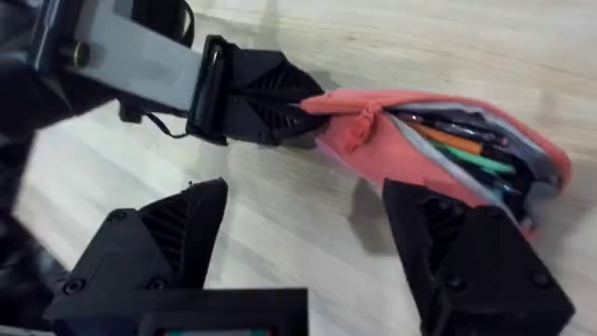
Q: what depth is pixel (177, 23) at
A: 14.4 inches
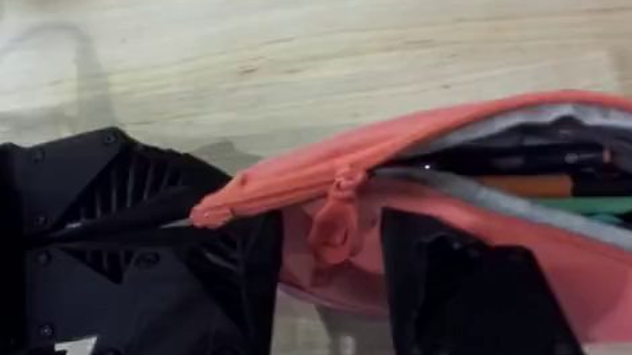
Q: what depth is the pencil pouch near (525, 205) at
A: 7.7 inches
